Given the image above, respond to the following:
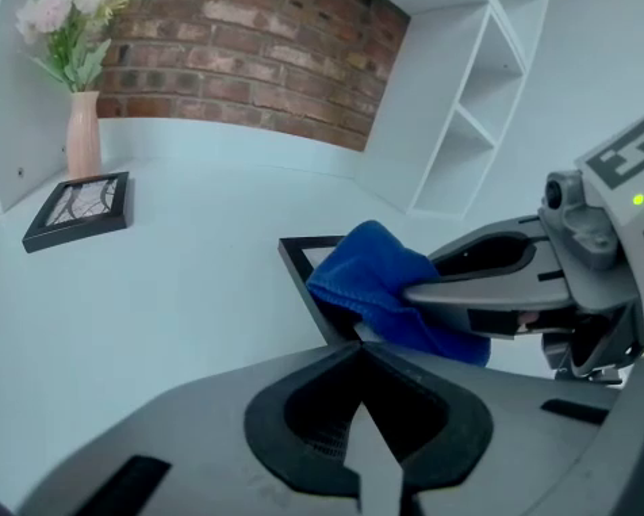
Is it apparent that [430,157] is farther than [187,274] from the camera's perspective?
Yes

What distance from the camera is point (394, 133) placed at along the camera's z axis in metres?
0.409

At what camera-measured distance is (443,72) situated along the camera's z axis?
0.269m

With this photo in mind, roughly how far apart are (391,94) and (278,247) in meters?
0.486

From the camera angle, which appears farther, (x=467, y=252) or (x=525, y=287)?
(x=467, y=252)

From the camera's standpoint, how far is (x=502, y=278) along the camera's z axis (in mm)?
79

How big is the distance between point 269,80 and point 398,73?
31.3 cm

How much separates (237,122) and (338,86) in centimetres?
28.1

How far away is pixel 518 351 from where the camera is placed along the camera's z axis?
0.159 meters

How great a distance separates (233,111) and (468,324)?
57.1 cm

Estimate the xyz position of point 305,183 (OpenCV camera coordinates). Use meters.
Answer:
(-0.037, -0.151, 0.403)

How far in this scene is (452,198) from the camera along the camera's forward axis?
0.545 meters

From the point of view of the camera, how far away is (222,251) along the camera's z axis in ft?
0.586

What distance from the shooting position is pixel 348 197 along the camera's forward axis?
404 mm

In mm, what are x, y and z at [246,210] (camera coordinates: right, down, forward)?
(-95, -58, 250)

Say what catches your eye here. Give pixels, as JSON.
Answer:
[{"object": "brick wall", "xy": [244, 50]}]

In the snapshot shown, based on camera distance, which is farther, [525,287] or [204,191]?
[204,191]

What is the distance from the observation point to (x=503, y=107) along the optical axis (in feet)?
1.113
